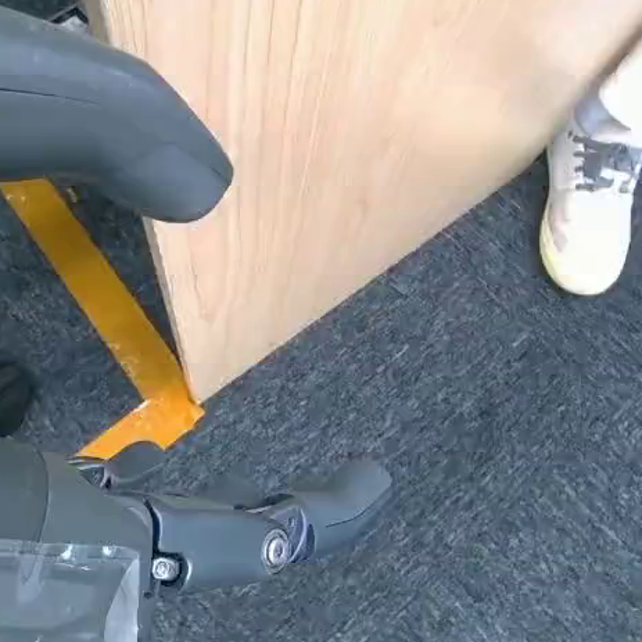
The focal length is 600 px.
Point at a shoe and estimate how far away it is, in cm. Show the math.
Pixel: (596, 158)
Endpoints: (549, 197), (630, 214)
Size in the image = sqrt((630 - 549)^2 + (214 - 197)^2) = 83 px
Real size ≈ 10.1 cm
Depth = focal length * real size / size in the image = 600 * 10.1 / 83 = 73.0 cm
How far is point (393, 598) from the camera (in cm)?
67.2
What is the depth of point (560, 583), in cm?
67.7
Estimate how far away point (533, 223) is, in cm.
83.5
